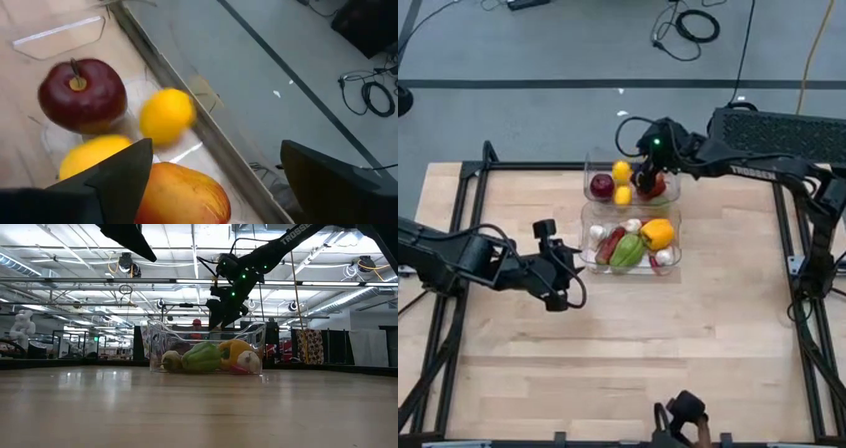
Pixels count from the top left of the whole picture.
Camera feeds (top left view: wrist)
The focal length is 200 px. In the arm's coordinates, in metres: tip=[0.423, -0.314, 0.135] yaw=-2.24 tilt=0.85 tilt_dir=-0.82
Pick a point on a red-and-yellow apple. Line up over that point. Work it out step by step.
Red-and-yellow apple: pixel (180, 193)
Spot straight below the gripper: (198, 172)
Gap right in the picture ≈ -0.015 m
Gap up in the picture ≈ -0.017 m
Picture right, in the arm's axes = (cos(yaw), sin(yaw)) = (cos(-2.24), sin(-2.24)) = (-0.620, -0.784)
Picture up, in the arm's axes = (-sin(yaw), cos(yaw)) = (0.784, -0.620)
Move = gap right × picture right + gap up × picture up = -0.015 × (-0.620, -0.784) + (-0.017) × (0.784, -0.620) = (-0.004, 0.022) m
Goal = tip + move = (0.423, -0.314) + (-0.004, 0.022) = (0.419, -0.292) m
Length of the move = √((-0.004)² + 0.022²) = 0.022 m
Lined up before the move (within 0.02 m)? 0.022 ≥ 0.02, so no
